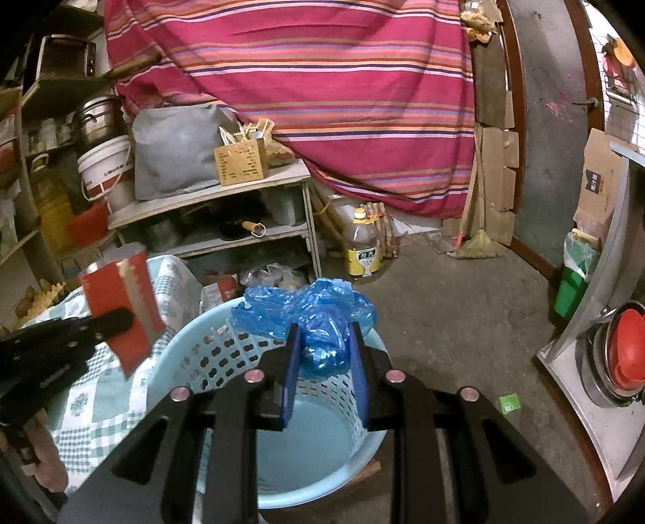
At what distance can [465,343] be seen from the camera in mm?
764

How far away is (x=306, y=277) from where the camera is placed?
1.08 meters

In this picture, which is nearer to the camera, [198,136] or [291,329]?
[291,329]

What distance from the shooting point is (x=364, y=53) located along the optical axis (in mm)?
798

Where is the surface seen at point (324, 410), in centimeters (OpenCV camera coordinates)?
(0.2, 24.8, 37.0)

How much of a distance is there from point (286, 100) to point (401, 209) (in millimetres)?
790

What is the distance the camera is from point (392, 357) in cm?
77.9

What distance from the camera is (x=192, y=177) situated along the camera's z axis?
2.421 feet

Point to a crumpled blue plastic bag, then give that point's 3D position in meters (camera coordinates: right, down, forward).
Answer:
(306, 310), at (-0.009, 0.026, 0.137)

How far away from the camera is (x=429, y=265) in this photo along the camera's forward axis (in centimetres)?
119.3

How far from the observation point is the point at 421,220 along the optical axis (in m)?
1.39

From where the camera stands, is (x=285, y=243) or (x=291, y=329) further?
(x=285, y=243)

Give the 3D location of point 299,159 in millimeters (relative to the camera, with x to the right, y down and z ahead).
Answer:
(-101, -448, 993)

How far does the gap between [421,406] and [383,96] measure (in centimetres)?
118.0

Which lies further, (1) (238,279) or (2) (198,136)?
(1) (238,279)

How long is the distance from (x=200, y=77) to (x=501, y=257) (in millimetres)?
1789

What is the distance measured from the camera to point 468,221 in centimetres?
122.1

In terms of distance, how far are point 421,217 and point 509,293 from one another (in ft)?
2.23
